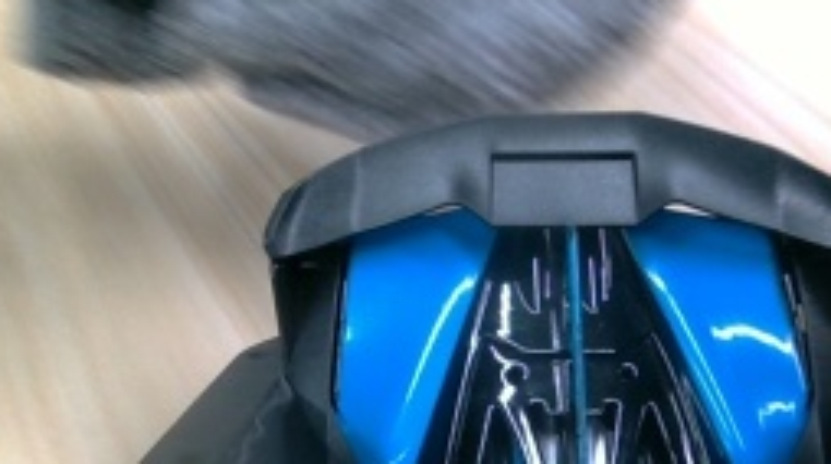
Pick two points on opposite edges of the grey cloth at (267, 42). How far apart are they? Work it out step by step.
True size ~ 12.5 cm
Endpoints: (27, 42), (626, 42)
Size in the image = 626 - 27 = 599 px
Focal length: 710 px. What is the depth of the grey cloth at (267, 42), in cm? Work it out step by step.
Distance = focal length * true size / size in the image = 710 * 12.5 / 599 = 14.8 cm
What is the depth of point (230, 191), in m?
0.218
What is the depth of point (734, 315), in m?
0.076
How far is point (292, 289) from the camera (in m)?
0.080
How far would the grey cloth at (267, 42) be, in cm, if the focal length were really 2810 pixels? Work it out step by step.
Distance = focal length * true size / size in the image = 2810 * 12.5 / 599 = 58.6 cm
